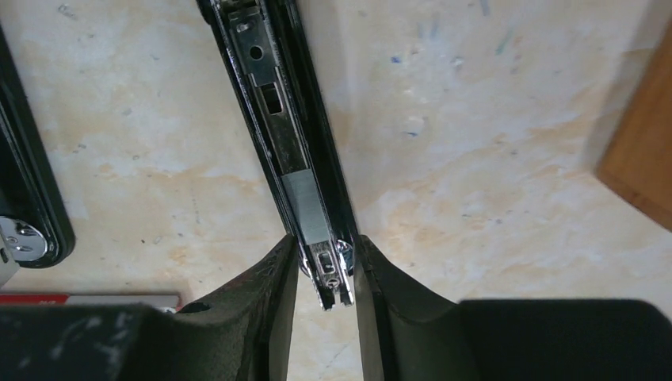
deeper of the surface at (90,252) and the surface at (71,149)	surface at (90,252)
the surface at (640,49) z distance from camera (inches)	5.6
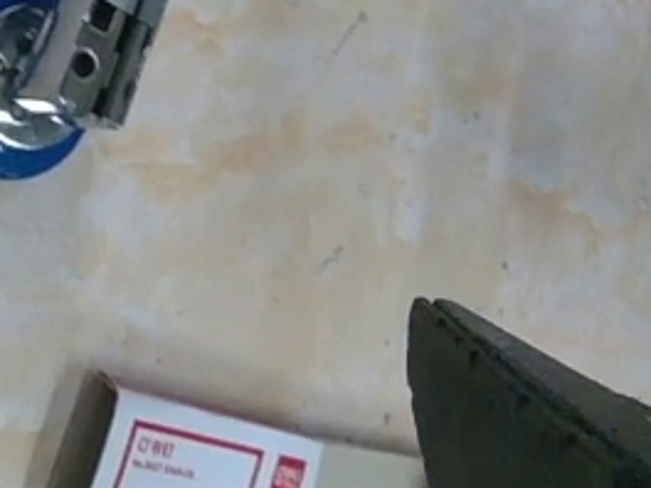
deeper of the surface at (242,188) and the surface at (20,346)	surface at (242,188)
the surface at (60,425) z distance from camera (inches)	9.1
